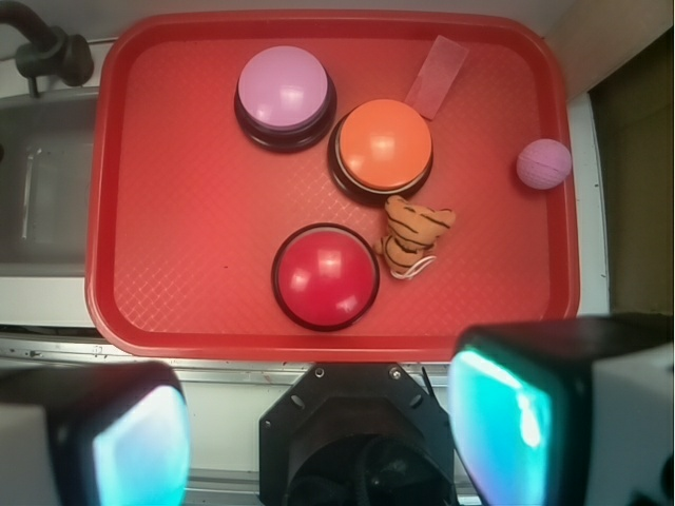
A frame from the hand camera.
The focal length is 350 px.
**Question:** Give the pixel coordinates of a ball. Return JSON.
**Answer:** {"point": [545, 162]}

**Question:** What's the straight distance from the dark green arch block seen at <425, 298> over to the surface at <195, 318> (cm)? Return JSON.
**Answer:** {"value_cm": null}

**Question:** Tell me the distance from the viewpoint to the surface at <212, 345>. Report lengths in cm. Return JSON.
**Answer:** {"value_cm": 28.5}

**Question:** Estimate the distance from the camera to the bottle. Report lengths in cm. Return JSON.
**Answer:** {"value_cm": null}

